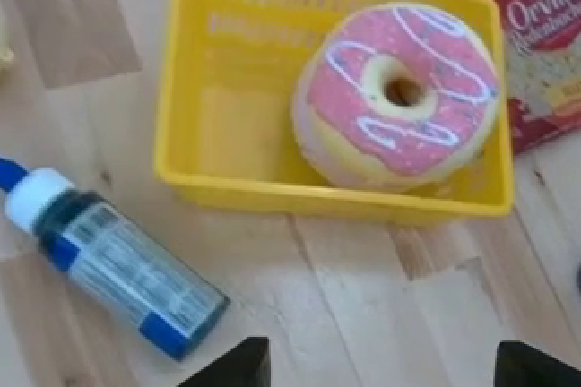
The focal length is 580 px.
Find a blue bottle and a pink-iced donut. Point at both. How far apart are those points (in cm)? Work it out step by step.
Blue bottle: pixel (97, 246), depth: about 23.0 cm
Pink-iced donut: pixel (395, 99), depth: about 26.4 cm
Offset in the image plane: about 13.9 cm
Depth offset = 26.4 - 23.0 = 3.4 cm
Total distance = sqrt(offset in the image plane^2 + depth offset^2) = sqrt(13.9^2 + 3.4^2) = 14.3 cm
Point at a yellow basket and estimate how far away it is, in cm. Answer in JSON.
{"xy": [260, 0], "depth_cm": 27.2}
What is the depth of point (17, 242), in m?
0.26
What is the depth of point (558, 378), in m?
0.09
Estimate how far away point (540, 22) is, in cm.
34.7
